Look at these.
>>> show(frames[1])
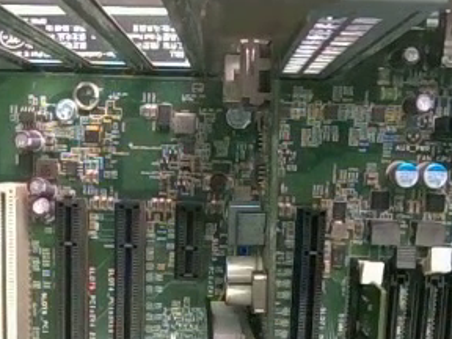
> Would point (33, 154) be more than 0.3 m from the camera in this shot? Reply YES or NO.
NO
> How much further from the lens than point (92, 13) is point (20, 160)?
Around 0.086 m deeper.
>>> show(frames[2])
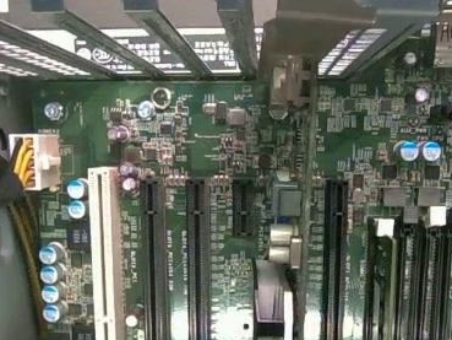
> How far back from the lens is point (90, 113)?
0.222 m or so.
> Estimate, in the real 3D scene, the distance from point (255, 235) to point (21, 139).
Close to 0.106 m.
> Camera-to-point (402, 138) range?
Maybe 0.211 m.
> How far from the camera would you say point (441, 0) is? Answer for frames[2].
Depth: 0.103 m.
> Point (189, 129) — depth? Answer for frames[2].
It's 0.219 m away.
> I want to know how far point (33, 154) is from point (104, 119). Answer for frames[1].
0.027 m or so.
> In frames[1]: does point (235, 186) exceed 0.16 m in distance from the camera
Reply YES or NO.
YES
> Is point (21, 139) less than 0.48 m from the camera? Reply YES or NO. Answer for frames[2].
YES
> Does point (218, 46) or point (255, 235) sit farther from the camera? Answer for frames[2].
I think point (255, 235).
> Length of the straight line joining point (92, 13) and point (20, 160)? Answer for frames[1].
About 0.100 m, straight-line.
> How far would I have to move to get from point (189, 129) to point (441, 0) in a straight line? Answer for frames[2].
About 0.132 m, straight-line.
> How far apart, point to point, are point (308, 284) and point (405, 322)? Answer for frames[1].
roughly 0.037 m
